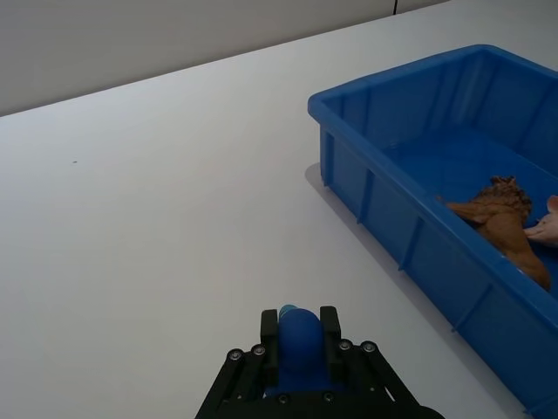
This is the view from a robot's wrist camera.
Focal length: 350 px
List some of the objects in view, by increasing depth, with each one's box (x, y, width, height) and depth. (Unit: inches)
brown lion figurine: [446, 176, 105, 115], 8.0 in
blue plastic bin: [309, 45, 249, 374], 11.8 in

